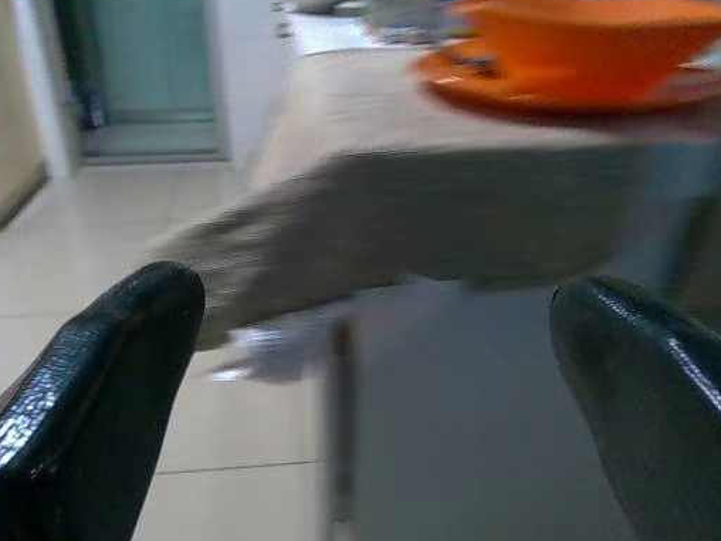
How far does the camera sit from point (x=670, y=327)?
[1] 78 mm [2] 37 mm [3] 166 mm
1
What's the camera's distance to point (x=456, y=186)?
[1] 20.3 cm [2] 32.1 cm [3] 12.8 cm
2
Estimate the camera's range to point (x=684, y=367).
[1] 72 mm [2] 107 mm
1
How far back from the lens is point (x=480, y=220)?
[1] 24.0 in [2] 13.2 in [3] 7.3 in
2
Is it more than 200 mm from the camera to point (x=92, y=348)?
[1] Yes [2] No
2
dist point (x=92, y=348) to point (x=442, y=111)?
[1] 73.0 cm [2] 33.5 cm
2
